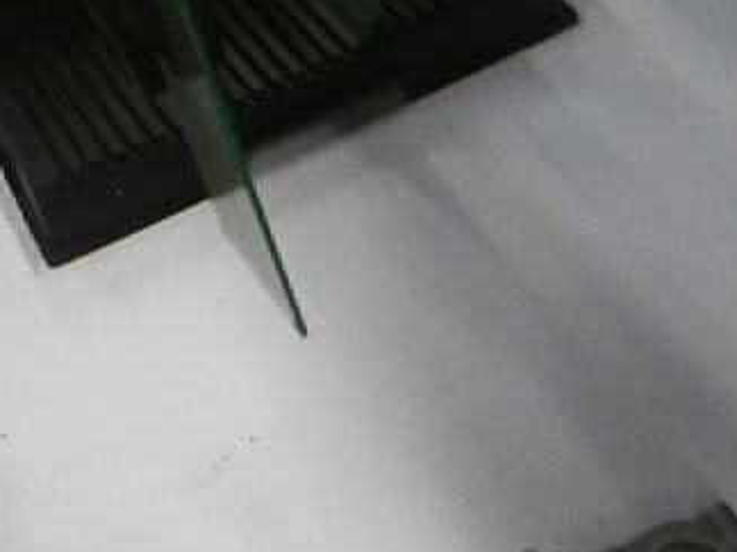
- What's the depth of the point at (290, 496) in this frame? Reply in plain English.
- The point at (290, 496) sits about 0.397 meters away.
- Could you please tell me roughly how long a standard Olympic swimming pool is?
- About 50 metres
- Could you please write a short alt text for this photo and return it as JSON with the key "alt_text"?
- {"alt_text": "Blurry close-up of a thin, green-edged panel and a dark slotted object on a pale surface"}
- What distance is the point at (719, 14) from the camera at? Reply in plain English.
- Its depth is about 0.535 meters.
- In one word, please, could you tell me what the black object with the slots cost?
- Unknown
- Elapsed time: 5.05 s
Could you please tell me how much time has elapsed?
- 5.05 seconds
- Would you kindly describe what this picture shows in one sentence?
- It shows a slightly blurry view of a pale, shadowed surface with a black slotted object at the top, a thin green-edged panel in front of it, and part of something dark at the bottom right corner.
- Order the point at (622, 14) and the point at (465, 550) by distance to the camera: which is closest? Reply in plain English.
- The point at (465, 550) is the nearer one.
- The point located at (210, 119): less than 0.084 meters from camera? Answer yes or no.
- no
